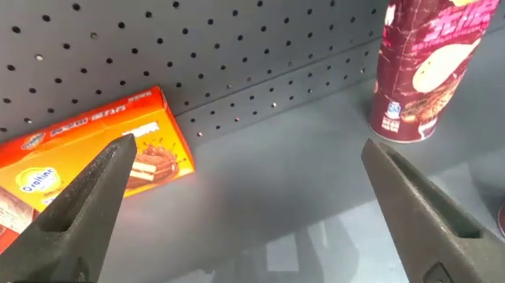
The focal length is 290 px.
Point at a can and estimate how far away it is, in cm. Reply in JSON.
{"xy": [408, 109], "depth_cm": 27.8}
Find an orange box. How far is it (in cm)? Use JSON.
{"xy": [39, 161], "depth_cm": 26.1}
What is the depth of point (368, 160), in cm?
12.2
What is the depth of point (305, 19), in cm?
30.2
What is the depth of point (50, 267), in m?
0.067
